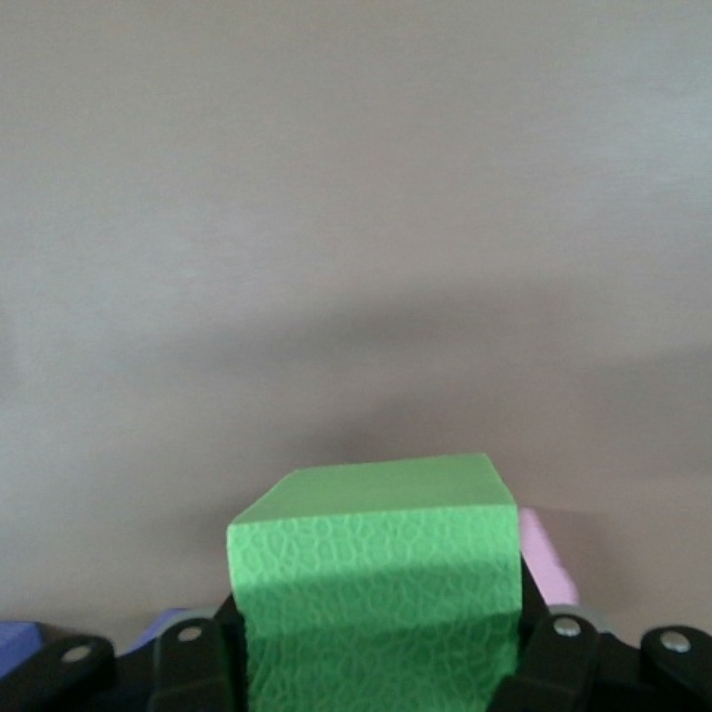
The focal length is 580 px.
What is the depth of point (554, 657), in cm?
10.1
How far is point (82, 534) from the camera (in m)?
0.390
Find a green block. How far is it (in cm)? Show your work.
Pixel: (376, 571)
Edge pixels: (235, 597), (519, 580)
Size in pixels = √((519 - 235)² + (597 - 580)²) = 285 px
Physical size ≈ 5.7 cm
Depth = focal length × physical size / size in pixels = 580 × 5.7 / 285 = 11.6 cm
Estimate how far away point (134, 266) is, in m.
0.341
